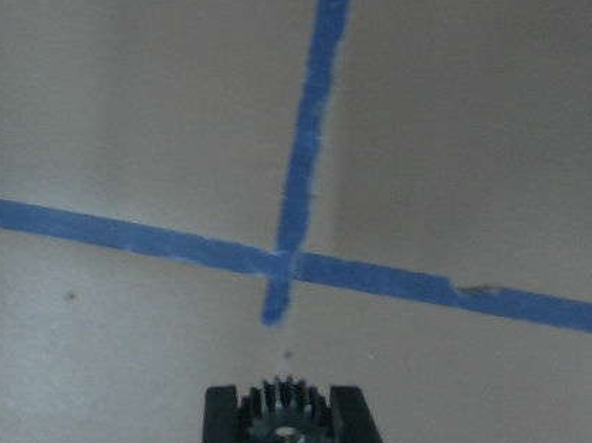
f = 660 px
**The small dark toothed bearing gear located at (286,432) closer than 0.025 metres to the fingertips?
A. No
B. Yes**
B. Yes

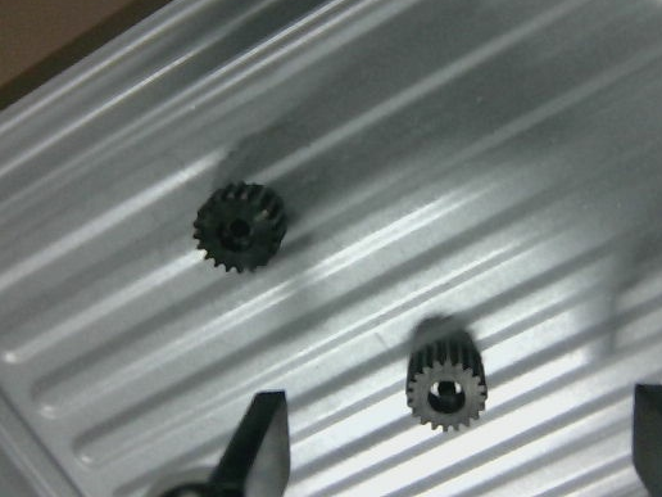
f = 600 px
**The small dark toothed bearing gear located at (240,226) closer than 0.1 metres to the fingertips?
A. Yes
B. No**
A. Yes

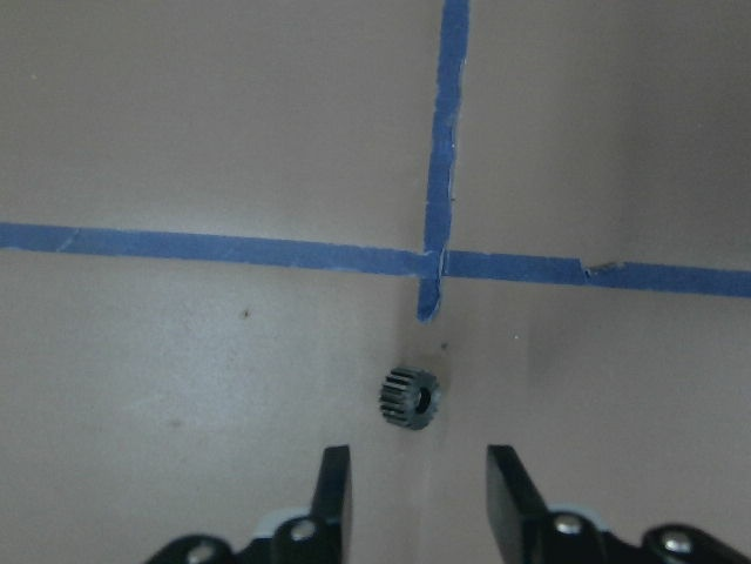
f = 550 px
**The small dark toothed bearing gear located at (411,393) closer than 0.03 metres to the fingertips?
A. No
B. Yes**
A. No

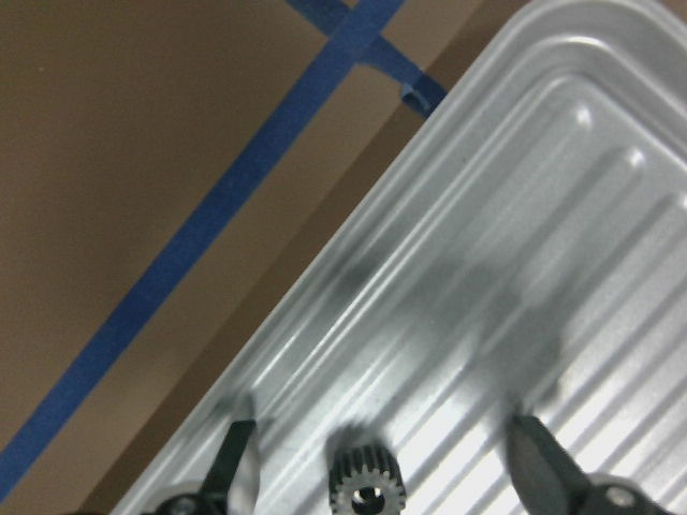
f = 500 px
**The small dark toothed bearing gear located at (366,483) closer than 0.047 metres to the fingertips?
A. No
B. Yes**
B. Yes

